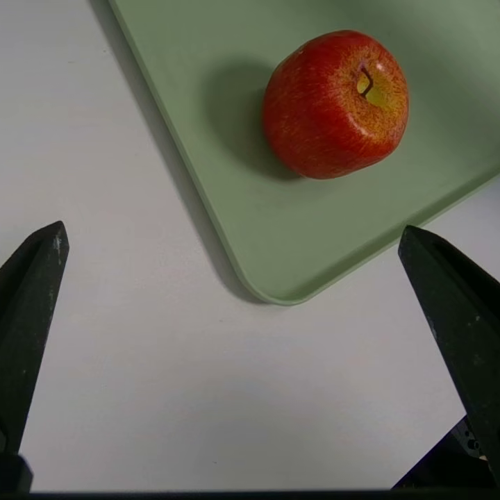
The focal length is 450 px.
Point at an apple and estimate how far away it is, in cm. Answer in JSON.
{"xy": [335, 98], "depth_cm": 22.3}
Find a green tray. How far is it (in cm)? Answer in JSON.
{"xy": [304, 228], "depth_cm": 28.6}
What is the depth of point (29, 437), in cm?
21.1
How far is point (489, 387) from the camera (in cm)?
8.7
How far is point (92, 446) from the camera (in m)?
0.221
